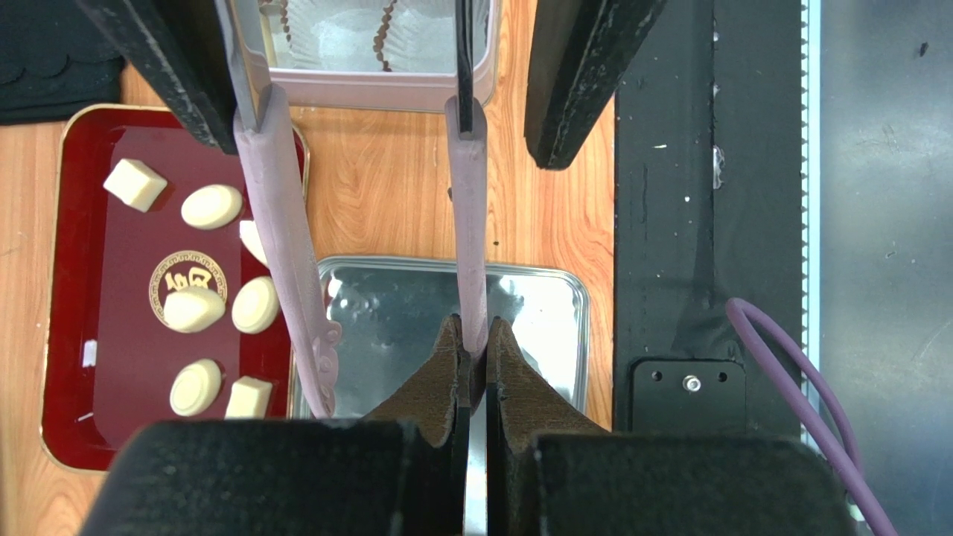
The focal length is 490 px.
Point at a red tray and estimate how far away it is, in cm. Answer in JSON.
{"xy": [79, 257], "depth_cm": 32.6}
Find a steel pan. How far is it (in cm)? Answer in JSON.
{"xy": [403, 324], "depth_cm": 32.0}
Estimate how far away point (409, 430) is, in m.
0.03
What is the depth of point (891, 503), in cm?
30.3
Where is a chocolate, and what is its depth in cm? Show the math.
Location: (210, 206)
Edges: (205, 186), (219, 227)
Size in pixels = √((219 − 205)² + (227 − 186)²) = 43 px
True size ≈ 2.8 cm
Distance from the camera = focal length × true size / size in pixels = 490 × 2.8 / 43 = 31.9 cm
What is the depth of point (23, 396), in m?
0.33
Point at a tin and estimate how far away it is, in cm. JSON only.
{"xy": [369, 91], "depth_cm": 28.9}
